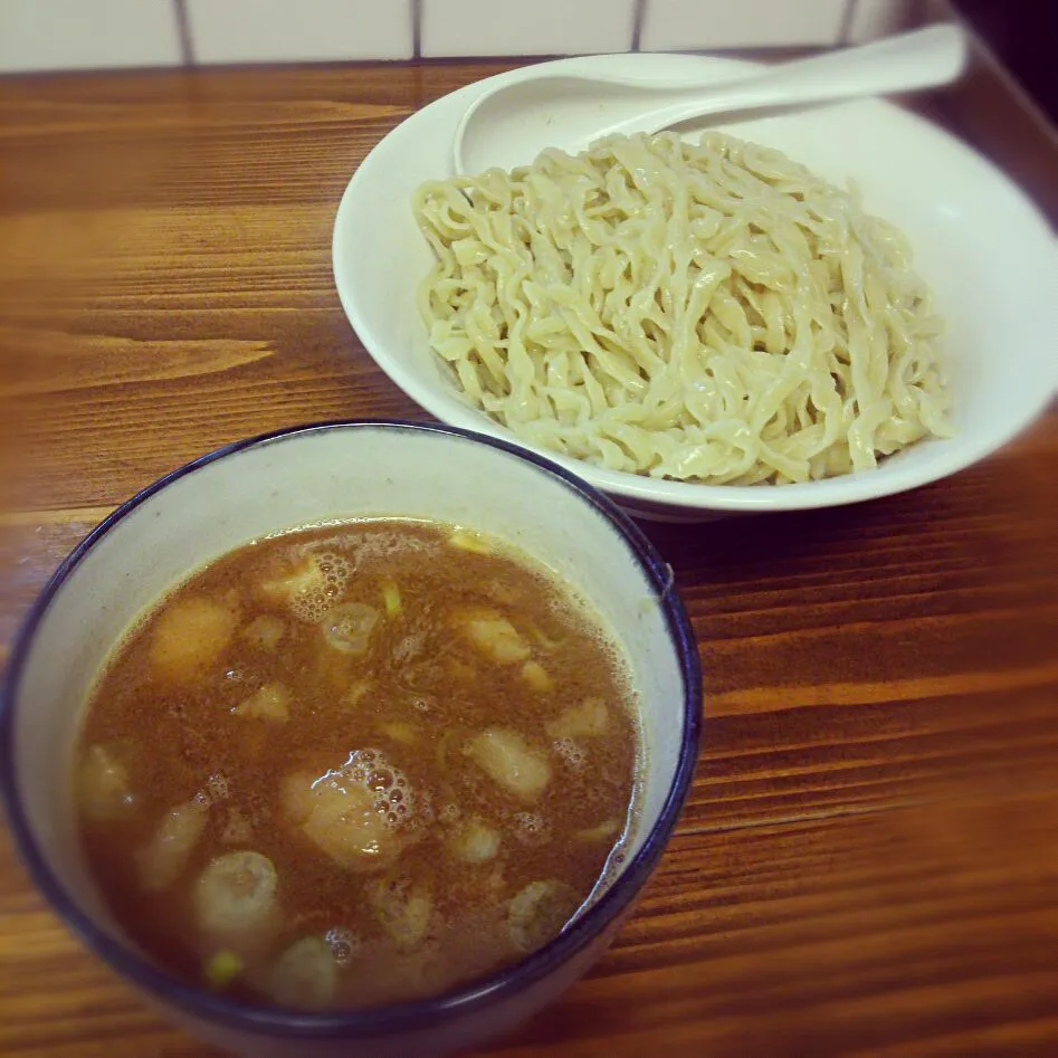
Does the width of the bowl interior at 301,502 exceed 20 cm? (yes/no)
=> No.
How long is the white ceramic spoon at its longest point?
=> 16.3 cm.
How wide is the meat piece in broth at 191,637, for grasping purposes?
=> 2.1 cm.
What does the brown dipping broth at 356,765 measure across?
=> 11.0 cm.
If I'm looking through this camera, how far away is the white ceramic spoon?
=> 48.9 cm.
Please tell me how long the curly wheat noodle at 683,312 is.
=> 14.4 cm.
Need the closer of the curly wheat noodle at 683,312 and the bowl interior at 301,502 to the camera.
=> The bowl interior.
